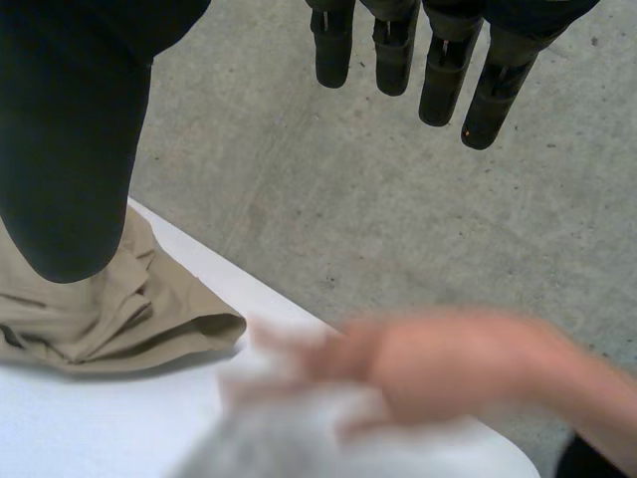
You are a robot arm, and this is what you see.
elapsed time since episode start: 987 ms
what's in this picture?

A blurry human hand reaches over a white surface with tan fabric on it, with black robot fingers at the top and a grey concrete floor below.

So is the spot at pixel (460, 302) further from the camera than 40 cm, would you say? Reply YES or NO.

YES

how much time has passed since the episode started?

987 ms have passed since the episode started.

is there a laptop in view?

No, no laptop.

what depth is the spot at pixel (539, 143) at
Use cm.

59.9

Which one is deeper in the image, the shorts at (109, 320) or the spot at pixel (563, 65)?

spot at pixel (563, 65)

